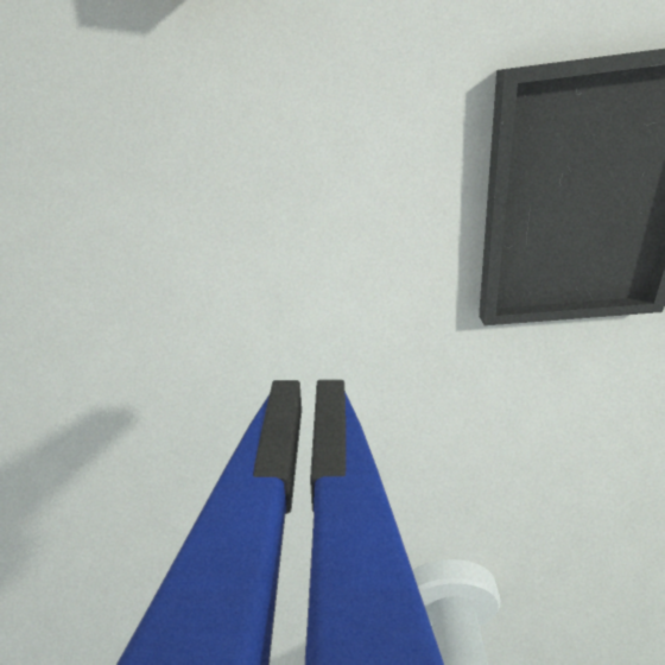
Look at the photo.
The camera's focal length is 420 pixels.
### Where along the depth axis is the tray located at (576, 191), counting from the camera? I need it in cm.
21.5 centimetres

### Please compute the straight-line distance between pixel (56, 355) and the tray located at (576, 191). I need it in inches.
13.1 inches

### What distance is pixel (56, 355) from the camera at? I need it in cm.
28.4 centimetres

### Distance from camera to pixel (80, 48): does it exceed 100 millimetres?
yes

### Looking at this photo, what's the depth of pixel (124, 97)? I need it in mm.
204 millimetres

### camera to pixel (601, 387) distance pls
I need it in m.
0.279 metres

